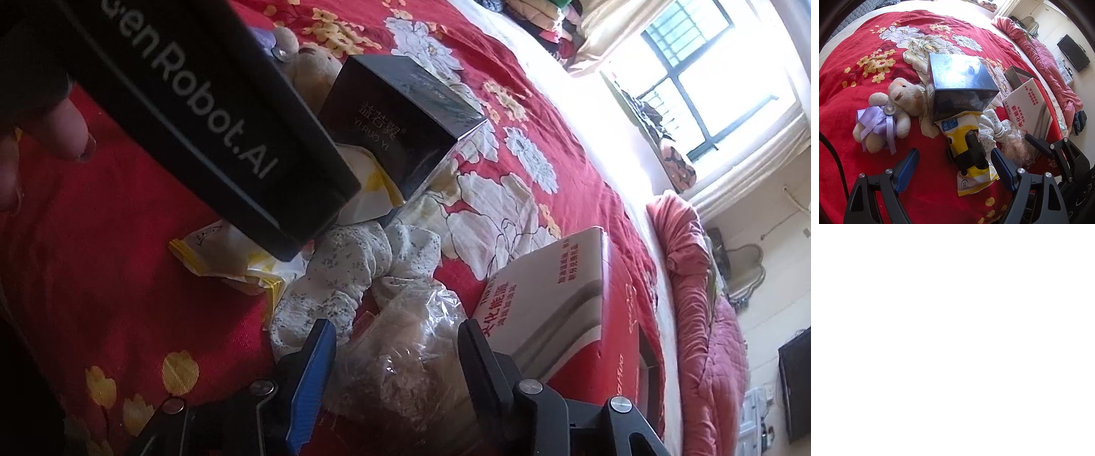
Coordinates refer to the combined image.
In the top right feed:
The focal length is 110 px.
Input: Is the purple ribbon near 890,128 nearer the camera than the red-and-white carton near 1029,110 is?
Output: yes
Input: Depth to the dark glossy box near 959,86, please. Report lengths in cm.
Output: 9.8 cm
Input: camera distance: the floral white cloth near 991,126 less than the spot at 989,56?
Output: yes
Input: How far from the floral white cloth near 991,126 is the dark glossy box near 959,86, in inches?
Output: 3.5 in
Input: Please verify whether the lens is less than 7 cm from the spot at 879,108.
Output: no
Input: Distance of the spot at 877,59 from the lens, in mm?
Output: 137 mm
